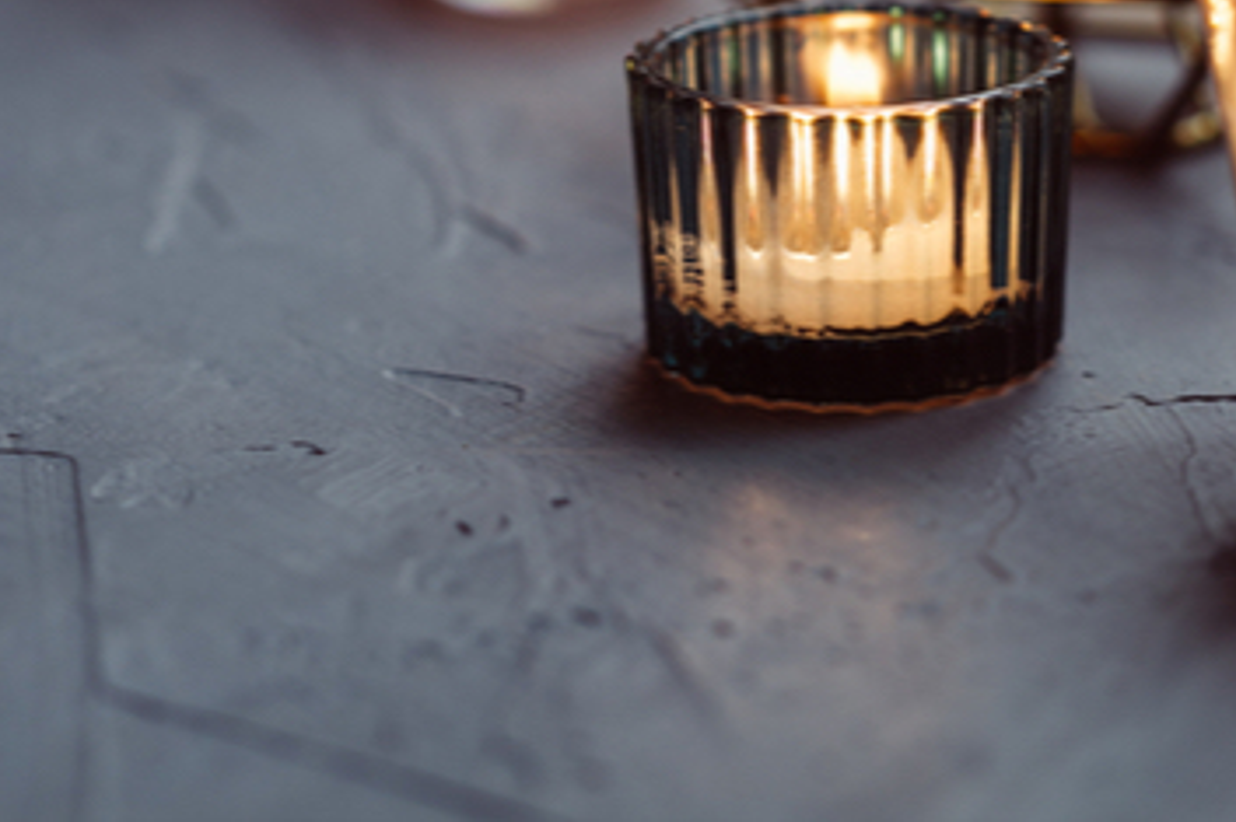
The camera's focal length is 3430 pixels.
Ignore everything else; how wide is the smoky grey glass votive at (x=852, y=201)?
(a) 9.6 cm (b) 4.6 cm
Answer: b
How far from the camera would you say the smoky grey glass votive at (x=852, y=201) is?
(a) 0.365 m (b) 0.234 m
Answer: a
